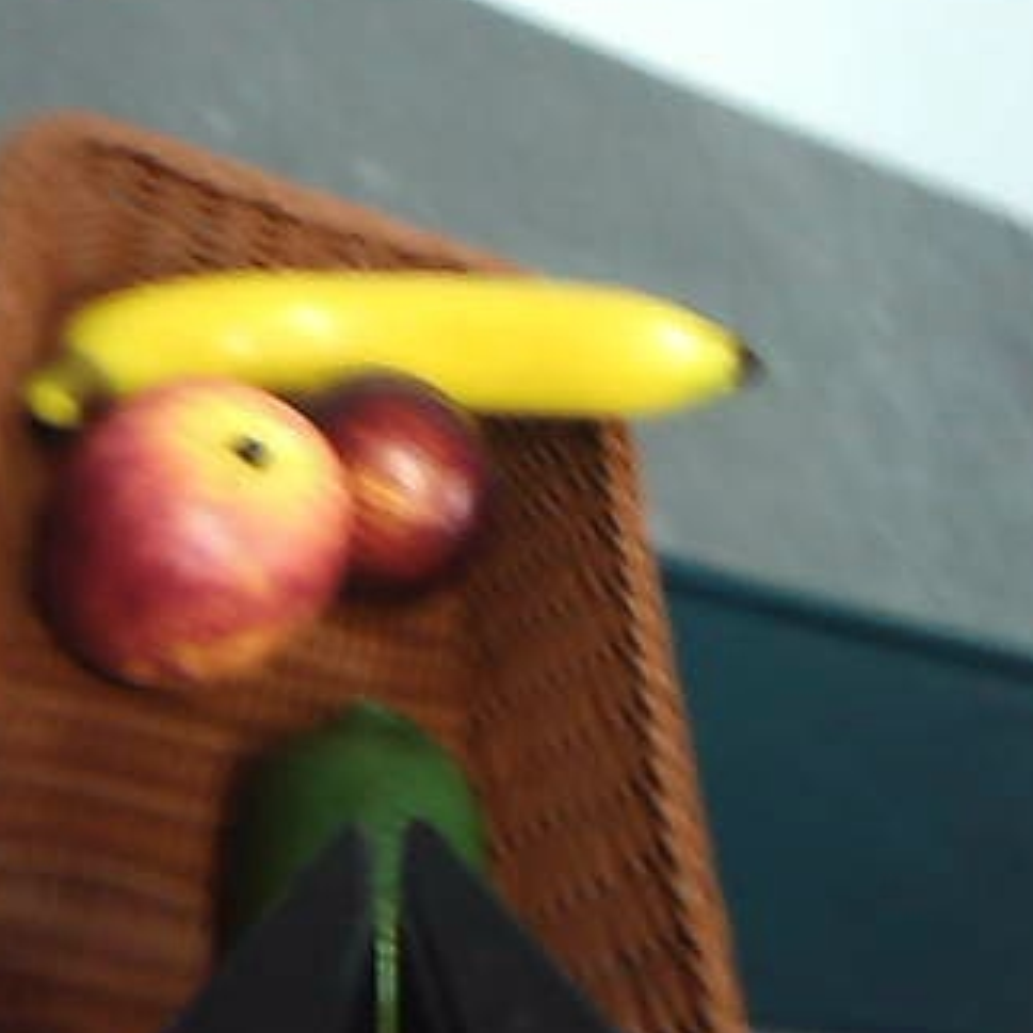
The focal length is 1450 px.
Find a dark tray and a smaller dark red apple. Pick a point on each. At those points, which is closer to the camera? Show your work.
Dark tray: pixel (957, 858), depth: about 46.9 cm
Smaller dark red apple: pixel (410, 449), depth: about 37.3 cm
Compare the depths: 37.3 < 46.9
Closer to the camera: smaller dark red apple
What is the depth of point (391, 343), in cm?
40.8
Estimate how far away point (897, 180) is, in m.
0.819
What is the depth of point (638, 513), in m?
0.409
